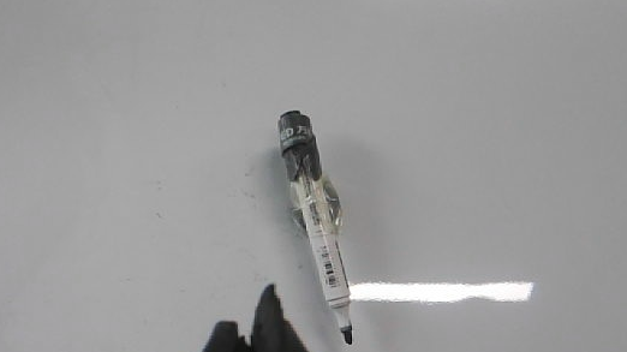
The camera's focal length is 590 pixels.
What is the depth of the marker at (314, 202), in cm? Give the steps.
True span ≈ 12.9 cm
Opposite edges: (296, 111), (340, 331)
Span in the image = √((340 - 296)² + (331 - 111)²) = 224 px
Depth = focal length · true span / span in the image = 590 · 12.9 / 224 = 34.0 cm
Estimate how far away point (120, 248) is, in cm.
36.5
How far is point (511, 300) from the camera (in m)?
0.347
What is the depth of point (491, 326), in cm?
34.5
